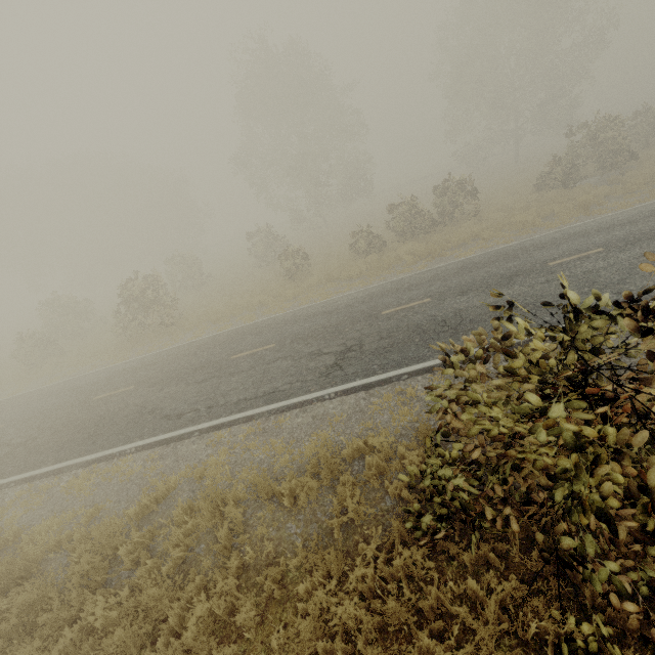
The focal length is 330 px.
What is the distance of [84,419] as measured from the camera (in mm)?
11523

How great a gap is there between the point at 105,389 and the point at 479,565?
1427 cm

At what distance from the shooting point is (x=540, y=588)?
4117 mm

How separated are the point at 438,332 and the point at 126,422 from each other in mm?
10120

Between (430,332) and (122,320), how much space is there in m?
17.9

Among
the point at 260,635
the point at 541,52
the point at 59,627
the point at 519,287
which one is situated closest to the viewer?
the point at 260,635

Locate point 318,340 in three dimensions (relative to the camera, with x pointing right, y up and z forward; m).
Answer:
(-0.30, -0.44, 11.38)

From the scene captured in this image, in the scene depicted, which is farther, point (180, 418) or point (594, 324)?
point (180, 418)

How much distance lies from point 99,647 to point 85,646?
20.1 inches

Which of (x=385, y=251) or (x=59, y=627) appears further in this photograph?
(x=385, y=251)

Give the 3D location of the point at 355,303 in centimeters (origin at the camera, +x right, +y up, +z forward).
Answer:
(116, 99, 1350)

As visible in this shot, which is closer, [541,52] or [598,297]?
[598,297]

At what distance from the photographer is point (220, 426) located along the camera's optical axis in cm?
889

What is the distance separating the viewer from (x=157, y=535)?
6.43 m

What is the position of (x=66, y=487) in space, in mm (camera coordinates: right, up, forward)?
(-6918, -4237, 8664)

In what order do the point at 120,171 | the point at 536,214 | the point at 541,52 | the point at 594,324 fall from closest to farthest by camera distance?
the point at 594,324, the point at 536,214, the point at 541,52, the point at 120,171

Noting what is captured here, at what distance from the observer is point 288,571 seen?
17.1 feet

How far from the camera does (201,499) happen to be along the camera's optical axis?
268 inches

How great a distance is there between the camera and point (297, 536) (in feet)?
18.3

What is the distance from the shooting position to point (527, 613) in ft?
11.9

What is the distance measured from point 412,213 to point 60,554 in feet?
67.0

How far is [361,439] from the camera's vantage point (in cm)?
702
